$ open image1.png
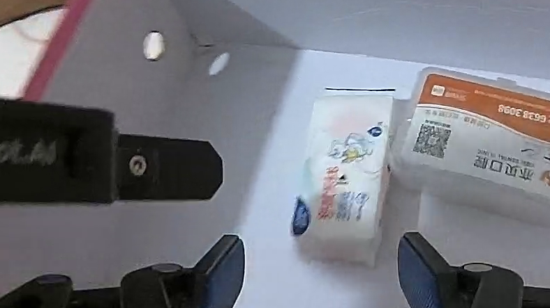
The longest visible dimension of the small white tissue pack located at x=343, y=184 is 9 cm.
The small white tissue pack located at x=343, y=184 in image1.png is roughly 4 cm across.
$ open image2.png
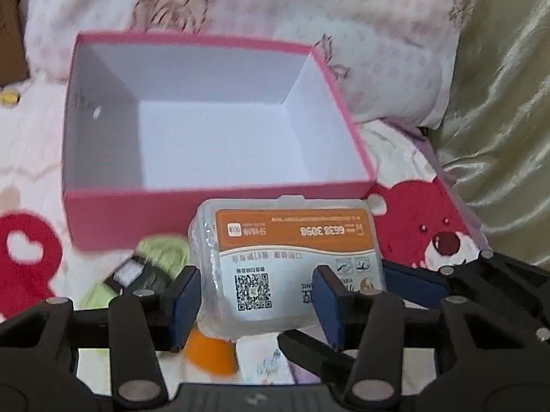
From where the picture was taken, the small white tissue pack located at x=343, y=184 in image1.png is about 25 cm away.
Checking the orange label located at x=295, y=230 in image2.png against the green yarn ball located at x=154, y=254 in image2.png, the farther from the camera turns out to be the green yarn ball.
